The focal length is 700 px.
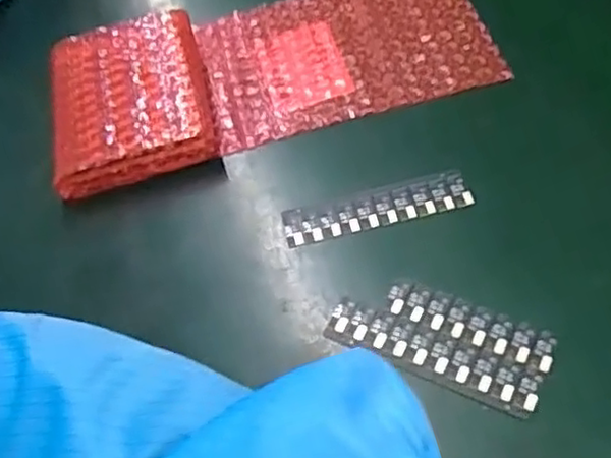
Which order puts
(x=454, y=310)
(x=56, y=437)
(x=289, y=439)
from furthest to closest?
(x=454, y=310) → (x=56, y=437) → (x=289, y=439)

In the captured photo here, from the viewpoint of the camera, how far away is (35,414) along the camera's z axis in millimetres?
254

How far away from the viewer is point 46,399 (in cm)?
25.2

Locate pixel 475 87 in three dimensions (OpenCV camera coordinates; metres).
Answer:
(0.098, -0.083, 0.417)

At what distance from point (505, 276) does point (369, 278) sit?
0.070 meters

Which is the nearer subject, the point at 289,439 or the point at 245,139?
the point at 289,439

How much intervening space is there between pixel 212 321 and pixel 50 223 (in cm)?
13.0

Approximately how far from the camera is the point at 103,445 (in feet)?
0.788

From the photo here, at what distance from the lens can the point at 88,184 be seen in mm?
398

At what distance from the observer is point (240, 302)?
14.05 inches

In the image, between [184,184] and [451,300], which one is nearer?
[451,300]

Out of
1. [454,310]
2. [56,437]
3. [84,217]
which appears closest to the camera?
[56,437]

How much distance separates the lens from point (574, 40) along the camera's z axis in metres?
0.417

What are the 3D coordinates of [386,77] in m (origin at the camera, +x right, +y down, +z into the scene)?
(0.048, -0.091, 0.429)

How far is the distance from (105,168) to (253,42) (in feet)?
0.440

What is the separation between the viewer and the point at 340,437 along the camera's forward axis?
0.226 metres

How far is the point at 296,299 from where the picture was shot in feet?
1.157

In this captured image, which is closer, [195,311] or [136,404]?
[136,404]

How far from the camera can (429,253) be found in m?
0.361

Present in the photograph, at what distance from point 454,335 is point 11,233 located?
0.866ft

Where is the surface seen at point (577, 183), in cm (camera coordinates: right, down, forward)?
(14.1, -2.3, 37.4)

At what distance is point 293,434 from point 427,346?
125 mm

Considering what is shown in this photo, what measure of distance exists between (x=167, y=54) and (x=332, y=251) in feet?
0.560
